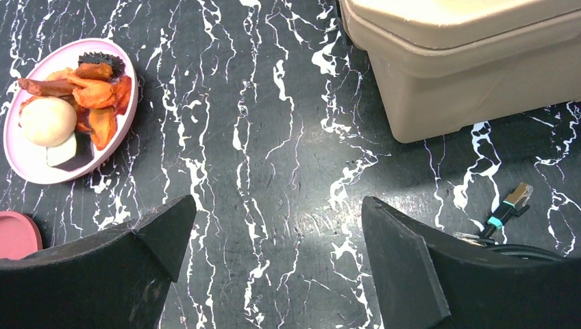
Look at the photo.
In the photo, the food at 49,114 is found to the left of the gripper.
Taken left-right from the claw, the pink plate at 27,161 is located 32.1cm to the left.
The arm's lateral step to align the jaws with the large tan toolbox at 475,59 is 8.4cm to the right.
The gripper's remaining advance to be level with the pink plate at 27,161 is 16.5cm.
